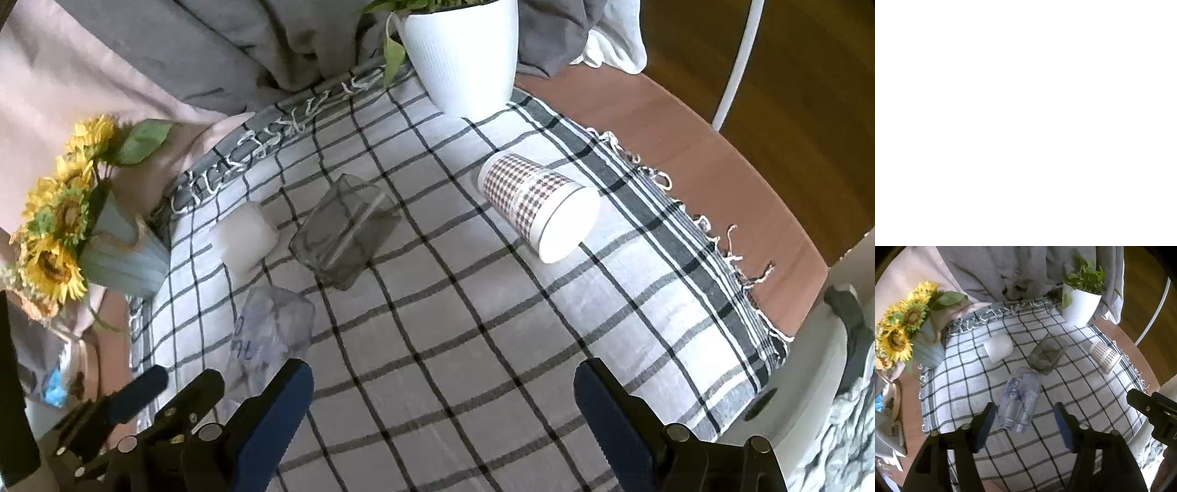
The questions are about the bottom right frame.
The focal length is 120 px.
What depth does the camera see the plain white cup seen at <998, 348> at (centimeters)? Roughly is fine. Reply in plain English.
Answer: It's about 27 centimetres away.
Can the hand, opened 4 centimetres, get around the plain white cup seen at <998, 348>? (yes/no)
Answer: no
